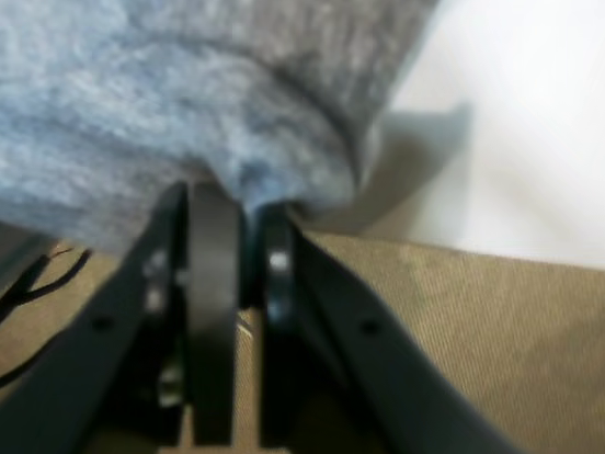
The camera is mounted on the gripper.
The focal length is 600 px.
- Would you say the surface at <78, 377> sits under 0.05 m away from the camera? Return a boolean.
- False
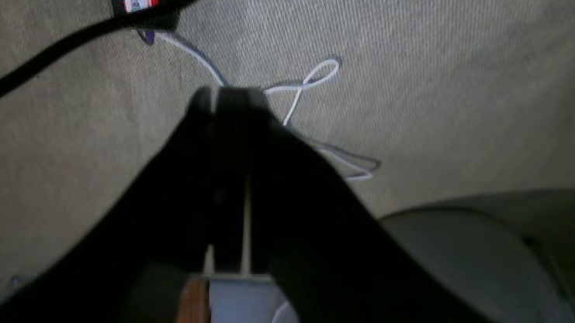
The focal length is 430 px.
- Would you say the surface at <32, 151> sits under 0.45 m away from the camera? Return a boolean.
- False
